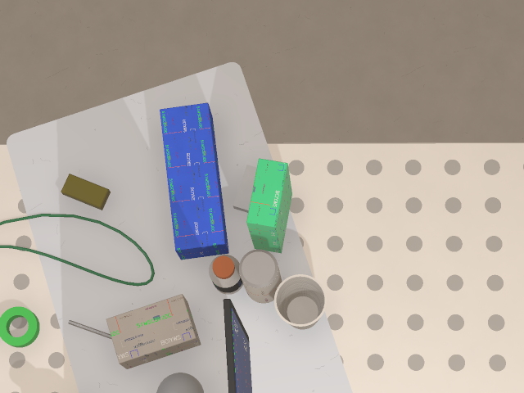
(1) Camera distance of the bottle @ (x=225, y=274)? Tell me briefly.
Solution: Maybe 185 cm.
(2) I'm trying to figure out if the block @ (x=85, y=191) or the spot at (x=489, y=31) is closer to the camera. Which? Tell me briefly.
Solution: The block @ (x=85, y=191) is nearer the lens.
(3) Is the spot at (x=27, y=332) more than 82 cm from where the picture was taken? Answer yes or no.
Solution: Yes
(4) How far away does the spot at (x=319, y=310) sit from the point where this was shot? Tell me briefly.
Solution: It's about 189 cm away.
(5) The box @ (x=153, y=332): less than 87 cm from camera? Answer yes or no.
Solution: No
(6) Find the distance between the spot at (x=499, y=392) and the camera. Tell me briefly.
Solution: It's roughly 188 cm from the lens.
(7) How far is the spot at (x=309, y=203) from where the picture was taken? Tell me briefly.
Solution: Roughly 196 cm from the viewpoint.
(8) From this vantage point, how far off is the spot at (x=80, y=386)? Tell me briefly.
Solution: The camera is 192 cm from the spot at (x=80, y=386).
